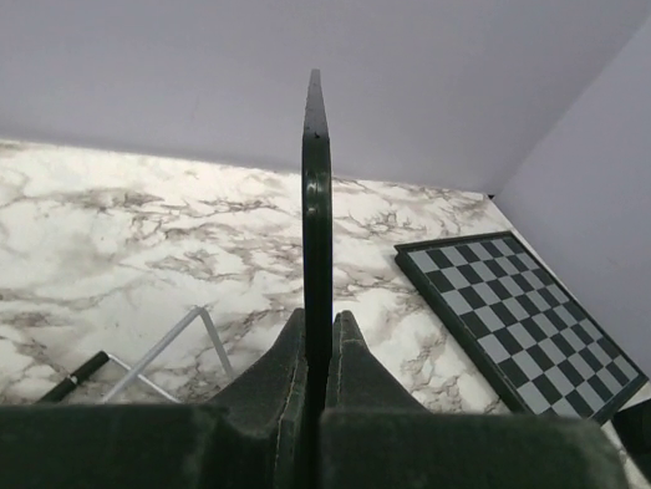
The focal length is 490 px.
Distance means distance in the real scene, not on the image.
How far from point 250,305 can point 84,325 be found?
0.15 metres

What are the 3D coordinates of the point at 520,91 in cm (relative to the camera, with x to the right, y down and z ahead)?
(32.3, -25.3, 79.6)

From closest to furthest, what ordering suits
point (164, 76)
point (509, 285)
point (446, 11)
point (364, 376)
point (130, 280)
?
point (364, 376) → point (130, 280) → point (164, 76) → point (446, 11) → point (509, 285)

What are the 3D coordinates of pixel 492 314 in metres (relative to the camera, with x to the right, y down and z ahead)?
(0.220, 0.092, 0.630)

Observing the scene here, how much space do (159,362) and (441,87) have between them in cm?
54.7

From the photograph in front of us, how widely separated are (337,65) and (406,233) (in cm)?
25.7

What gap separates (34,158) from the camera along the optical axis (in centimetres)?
49.6

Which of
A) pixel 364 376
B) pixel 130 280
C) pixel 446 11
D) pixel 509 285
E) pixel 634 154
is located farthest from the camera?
pixel 634 154

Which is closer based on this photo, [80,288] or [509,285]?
[80,288]

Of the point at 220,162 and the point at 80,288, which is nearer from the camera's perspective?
the point at 80,288

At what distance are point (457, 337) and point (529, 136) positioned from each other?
50.1 centimetres

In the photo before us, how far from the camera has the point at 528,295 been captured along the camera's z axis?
27.98 inches

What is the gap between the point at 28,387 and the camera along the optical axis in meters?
0.34

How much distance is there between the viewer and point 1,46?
0.45 metres

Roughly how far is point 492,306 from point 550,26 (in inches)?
16.79

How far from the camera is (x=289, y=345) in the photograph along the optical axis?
11.0cm

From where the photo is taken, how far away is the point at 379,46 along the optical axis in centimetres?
61.3

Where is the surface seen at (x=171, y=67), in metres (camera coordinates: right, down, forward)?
(-0.162, -0.185, 0.523)

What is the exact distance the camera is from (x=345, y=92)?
644 millimetres

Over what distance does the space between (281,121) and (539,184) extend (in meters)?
0.56

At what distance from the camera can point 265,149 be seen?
660 mm

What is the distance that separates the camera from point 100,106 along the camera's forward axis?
1.713 ft

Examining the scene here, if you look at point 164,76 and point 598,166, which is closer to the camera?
point 164,76
